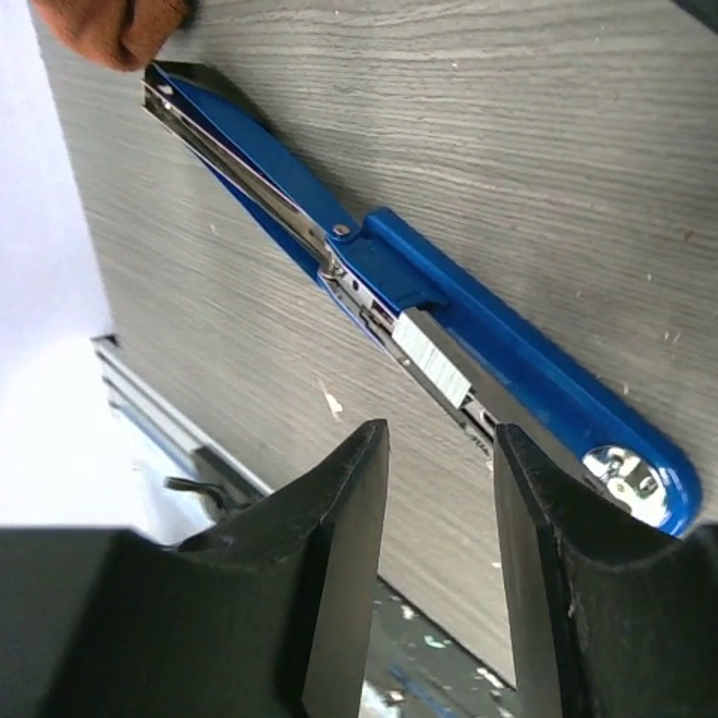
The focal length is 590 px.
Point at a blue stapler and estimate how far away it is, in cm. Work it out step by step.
Location: (474, 355)
Endpoints: (377, 345), (448, 259)
Span in pixels = sqrt((448 - 377)^2 + (345 - 259)^2) = 112 px
True span ≈ 3.9 cm
Depth = focal length * true span / span in pixels = 590 * 3.9 / 112 = 20.5 cm
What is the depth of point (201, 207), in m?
0.325
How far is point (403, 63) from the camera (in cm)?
19.1
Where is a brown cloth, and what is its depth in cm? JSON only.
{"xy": [118, 33], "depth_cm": 25.5}
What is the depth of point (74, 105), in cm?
40.4
